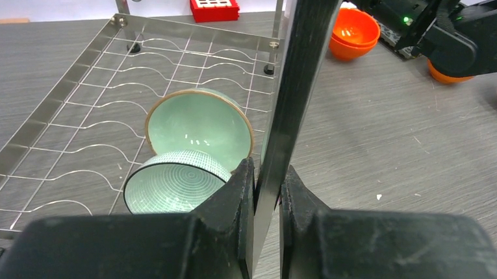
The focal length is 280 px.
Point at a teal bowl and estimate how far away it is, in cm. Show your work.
Location: (197, 121)
Edges: (148, 113), (253, 138)
Size in the image = sqrt((253 - 148)**2 + (138 - 113)**2) = 108 px
Actual size ~ 11.5 cm
Distance from the camera = focal length * actual size / size in the image = 280 * 11.5 / 108 = 29.8 cm
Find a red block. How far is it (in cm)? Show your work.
Location: (214, 7)
Edges: (191, 8), (239, 7)
Size in the image = sqrt((239 - 191)**2 + (8 - 7)**2) = 48 px
Actual size ~ 10.5 cm
Distance from the camera = focal length * actual size / size in the image = 280 * 10.5 / 48 = 61.2 cm
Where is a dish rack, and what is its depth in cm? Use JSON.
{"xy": [76, 148], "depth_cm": 38.6}
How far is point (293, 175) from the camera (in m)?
0.117
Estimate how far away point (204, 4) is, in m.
0.603
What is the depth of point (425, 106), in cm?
55.2
